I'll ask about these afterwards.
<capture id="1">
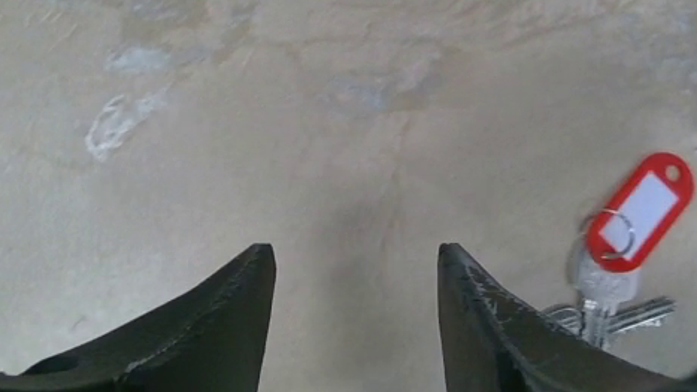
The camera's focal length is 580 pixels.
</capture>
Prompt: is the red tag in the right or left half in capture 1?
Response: right

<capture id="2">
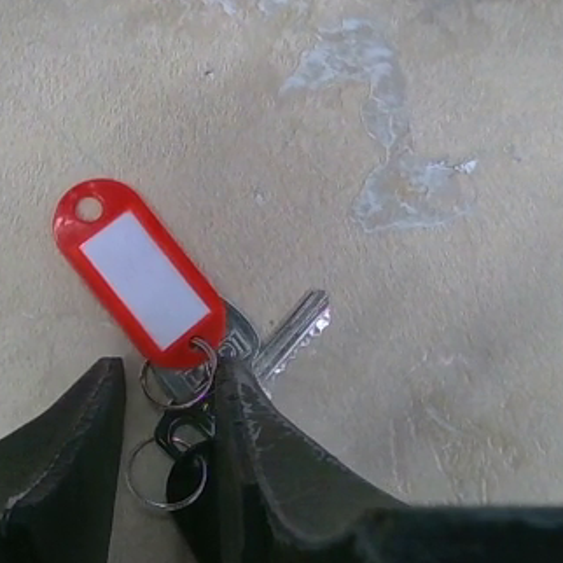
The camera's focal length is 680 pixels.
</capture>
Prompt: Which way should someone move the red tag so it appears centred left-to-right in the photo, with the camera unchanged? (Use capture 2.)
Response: right

